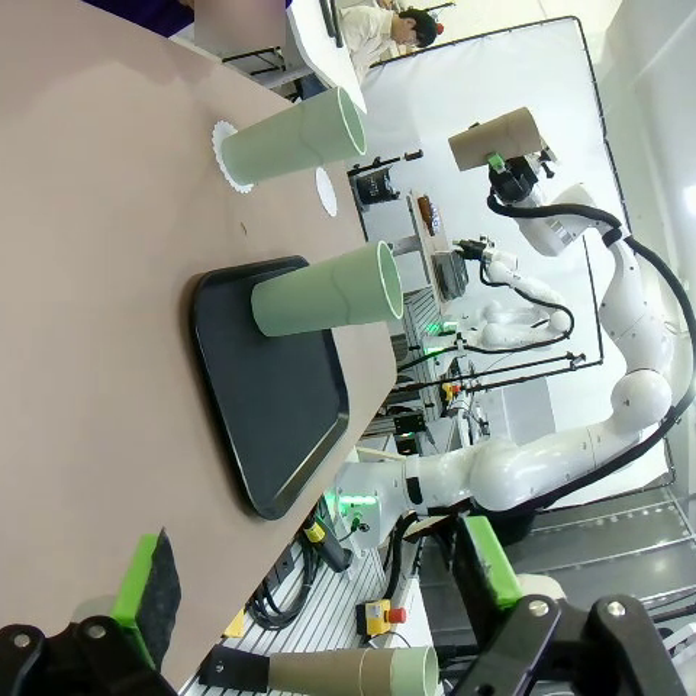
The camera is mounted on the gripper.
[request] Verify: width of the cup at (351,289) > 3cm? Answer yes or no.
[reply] Yes
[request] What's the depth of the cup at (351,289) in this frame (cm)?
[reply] 53.6cm
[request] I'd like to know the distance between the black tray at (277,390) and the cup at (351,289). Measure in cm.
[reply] 15.7cm
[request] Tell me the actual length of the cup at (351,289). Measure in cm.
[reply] 16.9cm
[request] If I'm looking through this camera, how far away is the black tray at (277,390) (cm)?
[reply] 61.3cm
